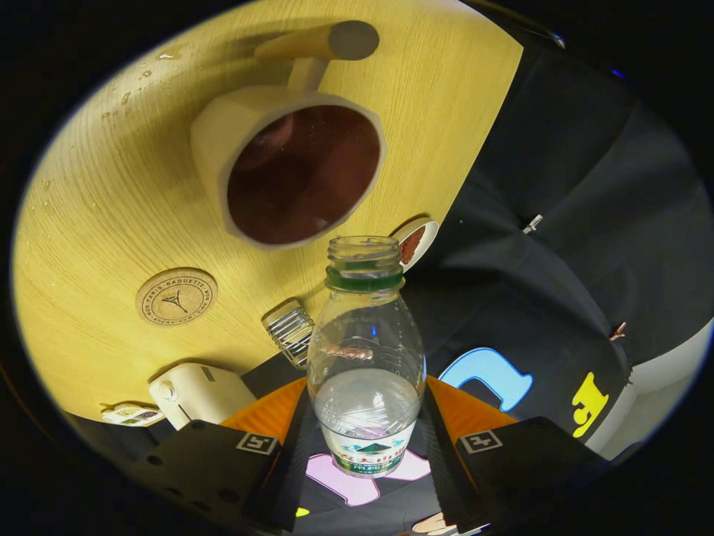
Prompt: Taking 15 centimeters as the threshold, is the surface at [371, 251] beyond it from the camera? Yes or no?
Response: no

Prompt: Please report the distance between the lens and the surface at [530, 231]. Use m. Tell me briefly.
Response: The surface at [530, 231] sits 0.78 meters from the camera.

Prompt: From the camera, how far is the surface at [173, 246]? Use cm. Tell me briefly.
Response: The estimated depth of the surface at [173, 246] from the camera is 18 centimeters.

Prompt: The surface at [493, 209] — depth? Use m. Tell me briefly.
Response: The distance between the lens and the surface at [493, 209] is 0.86 meters.

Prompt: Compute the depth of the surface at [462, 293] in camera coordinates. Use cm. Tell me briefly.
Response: The distance between the lens and the surface at [462, 293] is 73 centimeters.

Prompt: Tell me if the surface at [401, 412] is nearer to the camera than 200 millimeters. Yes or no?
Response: yes

